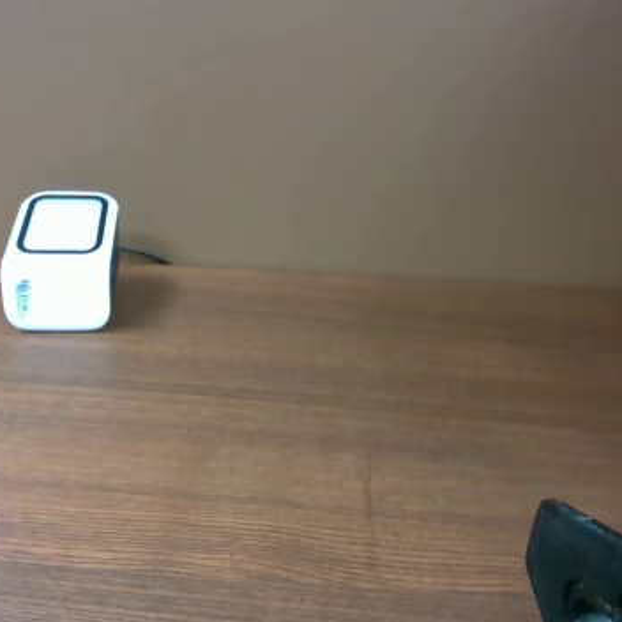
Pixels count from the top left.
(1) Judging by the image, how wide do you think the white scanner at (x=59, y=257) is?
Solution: A grasp on the white scanner at (x=59, y=257) requires a jaw opening of about 94 mm.
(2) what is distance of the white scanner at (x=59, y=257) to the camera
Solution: Seen from the camera, the white scanner at (x=59, y=257) lies at a depth of 479 mm.
